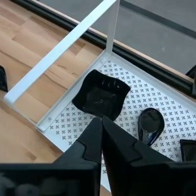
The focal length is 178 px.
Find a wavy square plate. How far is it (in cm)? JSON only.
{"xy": [99, 97], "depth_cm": 36.5}
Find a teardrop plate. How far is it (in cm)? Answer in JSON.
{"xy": [151, 122], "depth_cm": 33.7}
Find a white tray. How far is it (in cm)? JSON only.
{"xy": [170, 111], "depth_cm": 35.5}
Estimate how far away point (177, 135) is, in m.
0.337
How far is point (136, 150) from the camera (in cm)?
6.6
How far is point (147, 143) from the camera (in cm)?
31.2
